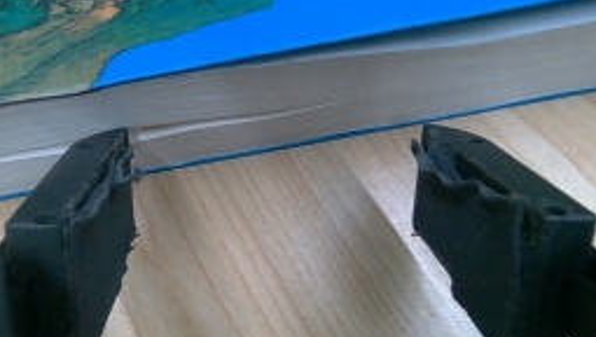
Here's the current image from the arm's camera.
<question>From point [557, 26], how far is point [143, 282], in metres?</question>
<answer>Looks like 0.102 metres.</answer>
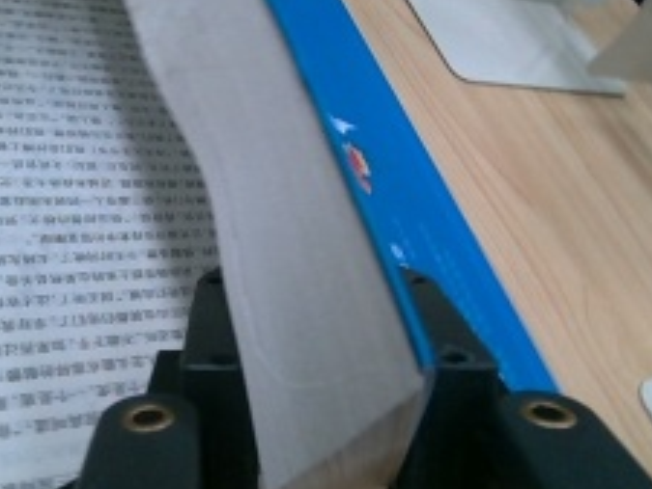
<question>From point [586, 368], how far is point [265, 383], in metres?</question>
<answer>Looks like 0.193 metres.</answer>
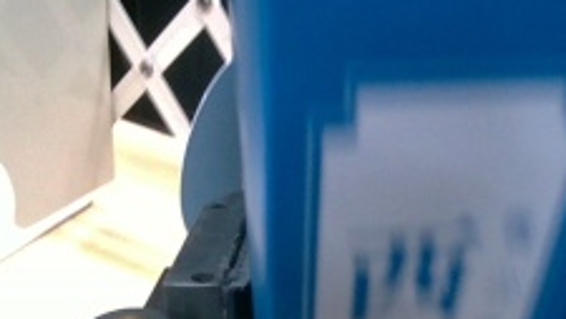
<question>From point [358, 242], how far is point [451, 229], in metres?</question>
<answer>Looks like 0.012 metres.</answer>
